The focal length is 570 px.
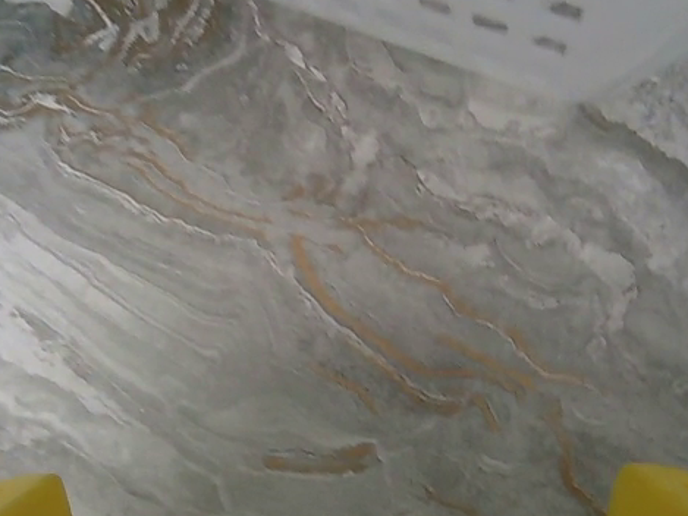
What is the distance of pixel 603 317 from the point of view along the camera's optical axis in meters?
0.121

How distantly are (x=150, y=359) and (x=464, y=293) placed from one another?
0.072 m

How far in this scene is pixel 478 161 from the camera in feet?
0.436

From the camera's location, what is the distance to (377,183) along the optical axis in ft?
0.440

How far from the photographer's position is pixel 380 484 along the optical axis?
0.117 m

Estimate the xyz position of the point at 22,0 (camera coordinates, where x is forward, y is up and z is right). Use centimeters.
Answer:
(15.8, 7.1, -8.9)

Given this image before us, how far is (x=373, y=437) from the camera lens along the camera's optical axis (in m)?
0.119

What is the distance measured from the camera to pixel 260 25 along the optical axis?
14.8cm

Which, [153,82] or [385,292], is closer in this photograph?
[385,292]

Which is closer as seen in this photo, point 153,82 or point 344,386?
point 344,386

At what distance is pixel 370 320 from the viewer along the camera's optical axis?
12.6 centimetres

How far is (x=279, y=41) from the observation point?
14.6 centimetres

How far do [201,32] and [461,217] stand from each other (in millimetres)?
83

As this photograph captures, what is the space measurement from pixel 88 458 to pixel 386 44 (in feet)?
0.392

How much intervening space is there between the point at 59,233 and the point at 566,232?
11.9 cm

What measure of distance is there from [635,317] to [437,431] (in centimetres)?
4.8

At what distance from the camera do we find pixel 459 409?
11.9 cm

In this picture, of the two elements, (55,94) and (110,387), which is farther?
(55,94)

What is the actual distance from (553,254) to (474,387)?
34 millimetres

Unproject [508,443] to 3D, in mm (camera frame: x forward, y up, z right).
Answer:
(117, -38, 34)

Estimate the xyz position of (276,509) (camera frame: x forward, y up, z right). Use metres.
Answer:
(0.118, -0.053, -0.014)
